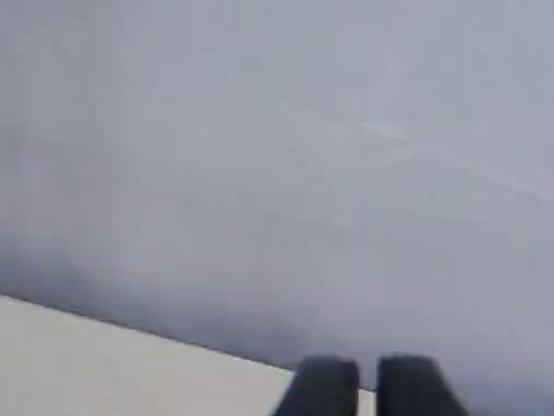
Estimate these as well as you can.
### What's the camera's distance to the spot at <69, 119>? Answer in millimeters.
753 millimeters.

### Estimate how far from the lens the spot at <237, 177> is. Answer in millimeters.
That's 717 millimeters.

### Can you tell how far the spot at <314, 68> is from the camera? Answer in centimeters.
Roughly 66.3 centimeters from the viewpoint.

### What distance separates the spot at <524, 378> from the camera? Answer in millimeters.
That's 687 millimeters.

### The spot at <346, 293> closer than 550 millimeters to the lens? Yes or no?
No

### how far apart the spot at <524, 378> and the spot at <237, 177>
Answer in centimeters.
The distance is about 25.2 centimeters.

